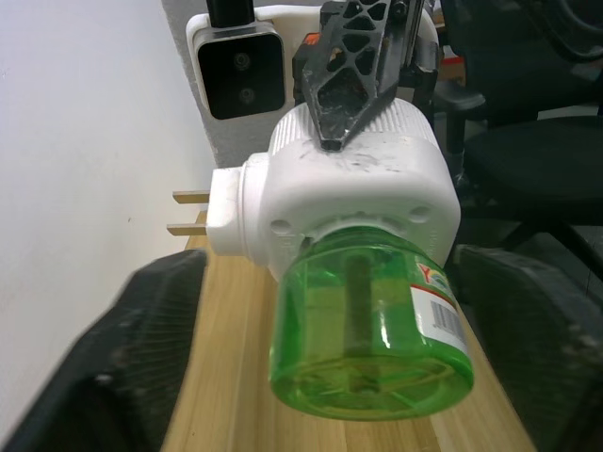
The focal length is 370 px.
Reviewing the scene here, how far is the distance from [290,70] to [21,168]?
200 mm

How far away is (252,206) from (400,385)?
0.183ft

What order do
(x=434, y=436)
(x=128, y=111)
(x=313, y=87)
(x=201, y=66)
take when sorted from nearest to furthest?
(x=313, y=87) < (x=201, y=66) < (x=434, y=436) < (x=128, y=111)

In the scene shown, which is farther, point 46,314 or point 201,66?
point 46,314

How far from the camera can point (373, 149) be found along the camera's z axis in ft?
0.297

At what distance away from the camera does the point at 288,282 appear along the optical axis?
83 mm

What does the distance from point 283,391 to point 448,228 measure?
0.056 meters

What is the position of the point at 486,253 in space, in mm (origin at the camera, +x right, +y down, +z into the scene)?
(44, 7, 87)

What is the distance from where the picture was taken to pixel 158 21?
55.6cm

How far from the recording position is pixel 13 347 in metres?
0.215

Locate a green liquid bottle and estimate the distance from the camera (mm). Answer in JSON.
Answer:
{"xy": [373, 330], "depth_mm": 67}

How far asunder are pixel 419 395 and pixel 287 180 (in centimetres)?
5.6

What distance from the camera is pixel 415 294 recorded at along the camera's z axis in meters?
0.073

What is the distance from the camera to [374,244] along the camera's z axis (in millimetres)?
80

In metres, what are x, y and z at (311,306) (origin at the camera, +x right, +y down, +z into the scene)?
(0.002, 0.016, 0.075)

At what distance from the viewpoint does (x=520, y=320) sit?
0.072 m

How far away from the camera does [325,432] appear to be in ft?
0.815

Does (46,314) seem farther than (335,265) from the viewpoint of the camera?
Yes
